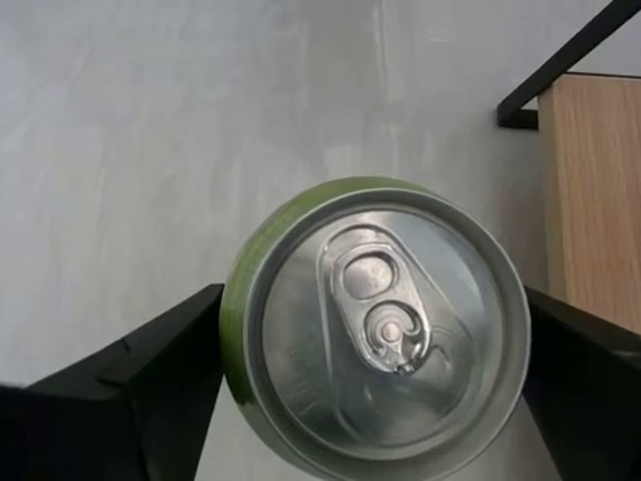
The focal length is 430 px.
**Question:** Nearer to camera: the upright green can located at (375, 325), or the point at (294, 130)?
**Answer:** The upright green can located at (375, 325) is nearer the lens.

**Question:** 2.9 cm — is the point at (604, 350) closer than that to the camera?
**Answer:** No.

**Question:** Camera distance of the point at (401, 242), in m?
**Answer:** It's about 0.086 m away.

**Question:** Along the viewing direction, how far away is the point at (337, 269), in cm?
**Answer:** I'd say 8.5 cm.

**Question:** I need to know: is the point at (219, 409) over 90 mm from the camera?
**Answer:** Yes.

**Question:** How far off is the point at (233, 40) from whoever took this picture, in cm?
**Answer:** Maybe 22.3 cm.

